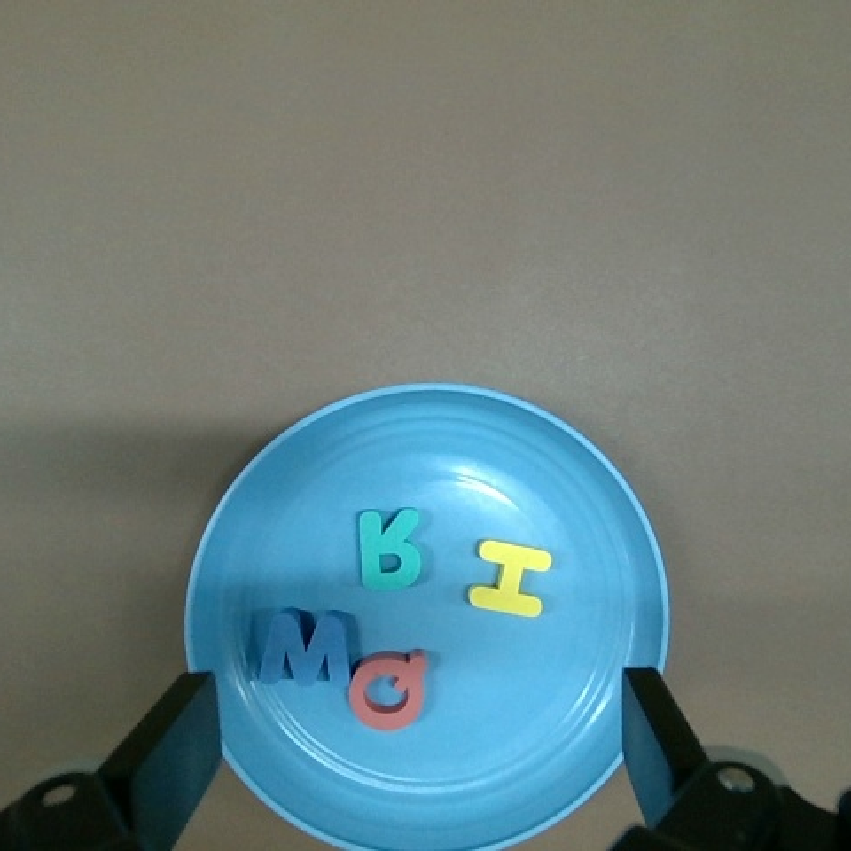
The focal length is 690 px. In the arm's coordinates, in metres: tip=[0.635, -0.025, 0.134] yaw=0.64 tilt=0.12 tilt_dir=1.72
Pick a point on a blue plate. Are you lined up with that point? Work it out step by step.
Blue plate: pixel (511, 740)
Where the gripper would land: (422, 565)
Gap right in the picture ≈ 0.038 m
Gap up in the picture ≈ -0.079 m
Picture right, in the arm's axes = (cos(yaw), sin(yaw)) = (cos(0.64), sin(0.64)) = (0.802, 0.597)
Picture up, in the arm's axes = (-sin(yaw), cos(yaw)) = (-0.597, 0.802)
Move = gap right * picture right + gap up * picture up = 0.038 * (0.802, 0.597) + (-0.079) * (-0.597, 0.802) = (0.078, -0.041) m
Target = tip + move = (0.635, -0.025) + (0.078, -0.041) = (0.713, -0.066) m
Distance to move = sqrt(0.078^2 + (-0.041)^2) = 0.088 m
Lined up (within 0.02 m)? 0.088 >= 0.02, so no
